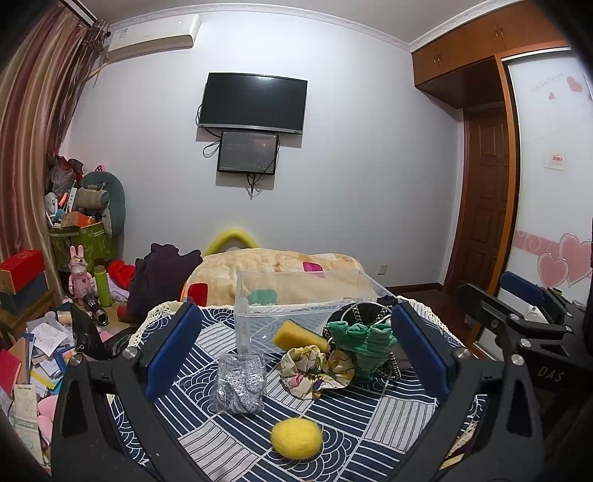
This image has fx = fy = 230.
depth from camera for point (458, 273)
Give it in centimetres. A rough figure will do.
189 centimetres

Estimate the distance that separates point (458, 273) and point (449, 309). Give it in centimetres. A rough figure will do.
43 centimetres

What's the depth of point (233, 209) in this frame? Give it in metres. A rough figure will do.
1.57 metres

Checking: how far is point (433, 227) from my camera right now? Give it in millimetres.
1985 millimetres

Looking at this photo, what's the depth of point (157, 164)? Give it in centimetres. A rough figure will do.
136 centimetres

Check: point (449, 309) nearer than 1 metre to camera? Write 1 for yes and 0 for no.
0

